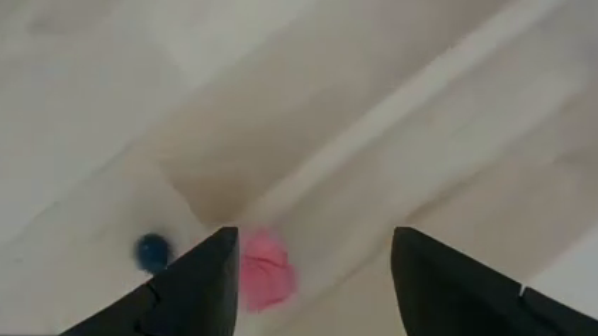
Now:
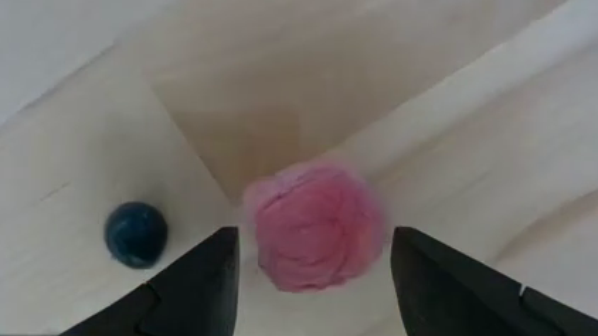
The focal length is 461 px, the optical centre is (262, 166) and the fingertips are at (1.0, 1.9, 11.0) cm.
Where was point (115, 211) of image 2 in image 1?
[139, 240]
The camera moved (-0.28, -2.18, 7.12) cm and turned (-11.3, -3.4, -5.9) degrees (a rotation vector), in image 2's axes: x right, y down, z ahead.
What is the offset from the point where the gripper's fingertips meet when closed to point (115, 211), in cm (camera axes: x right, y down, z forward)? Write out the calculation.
Match in image 1: (139, 240)
Lens distortion: small
Corrected for the turn = (139, 240) rotated by (11.3, 3.4, 5.9) degrees = (167, 137)
Parallax in y = 137 − 211 = -74 px
Pixels from centre = 137 − 166 = -29 px
Depth = (focal length × move down − pixels from centre × move ahead) / parallax = (461 × (-2.18) − (-29) × 7.12) / (-74) = (-1004.98 − (-206.48)) / (-74) = -798.5 / (-74) = 10.8 cm
Right of the camera = (x − centre x) × depth / focal length = (115 − 262) × 10.8 / 461 = -3.4 cm
Down from the camera = (y − centre y) × depth / focal length = (211 − 166) × 10.8 / 461 = 1.1 cm
From the fingertips = (right, down, depth) − fingertips = (-3.4, 1.1, 10.8) − (1.0, 1.9, 11.0) = (-4.4, -0.8, -0.2) cm
Would closing now pinch that exact spot? maybe
